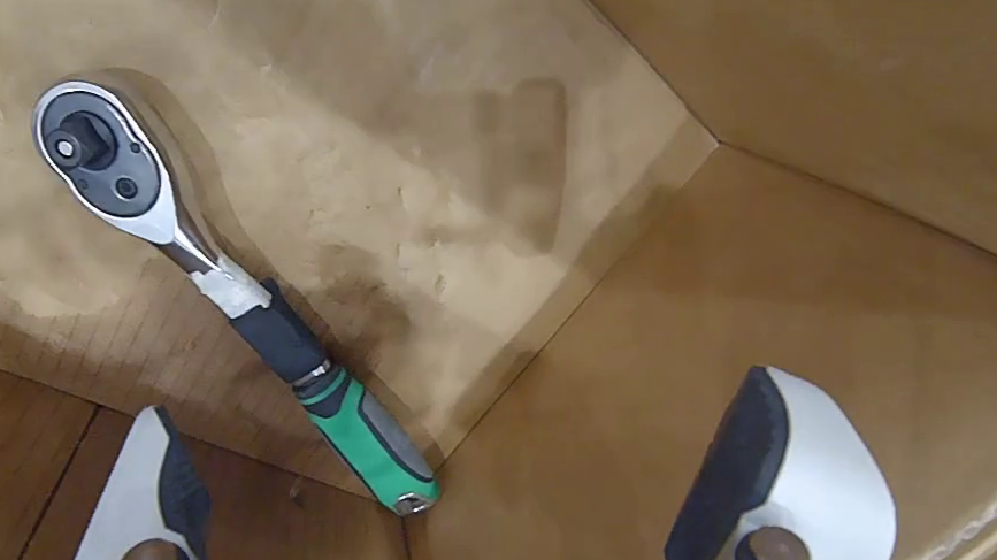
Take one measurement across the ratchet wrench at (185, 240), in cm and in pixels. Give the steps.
Physical span ≈ 20.0 cm
Opposite edges: (57, 83), (408, 513)
Apparent span = √((408 - 57)² + (513 - 83)²) = 555 px
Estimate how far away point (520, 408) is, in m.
0.24
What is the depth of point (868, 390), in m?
0.13
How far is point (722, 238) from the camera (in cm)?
19.0
